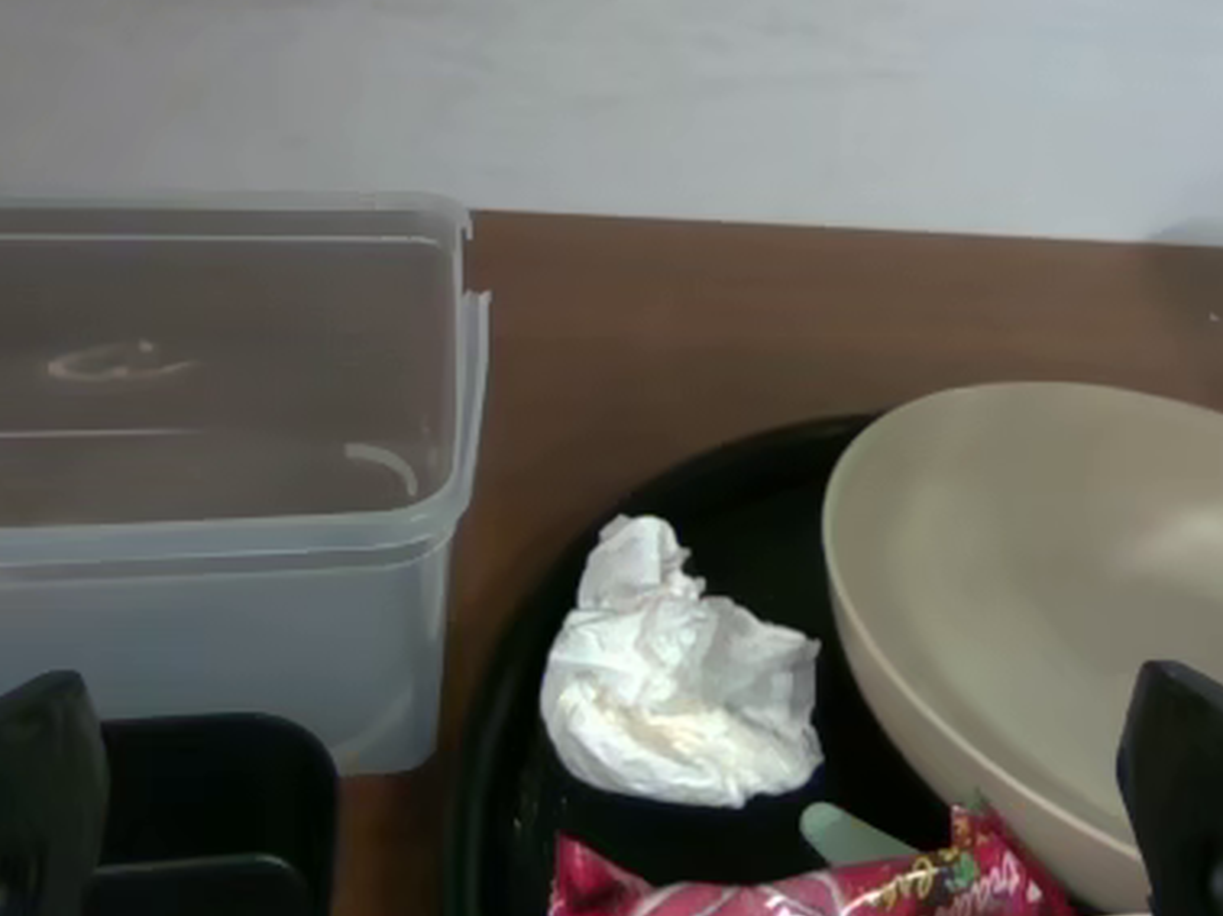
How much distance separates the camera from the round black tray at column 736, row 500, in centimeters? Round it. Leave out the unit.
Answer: 39
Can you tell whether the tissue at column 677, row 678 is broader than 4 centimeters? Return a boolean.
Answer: True
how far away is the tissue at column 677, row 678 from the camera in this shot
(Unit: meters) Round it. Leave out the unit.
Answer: 0.29
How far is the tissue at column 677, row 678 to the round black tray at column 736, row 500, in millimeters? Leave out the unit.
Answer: 111
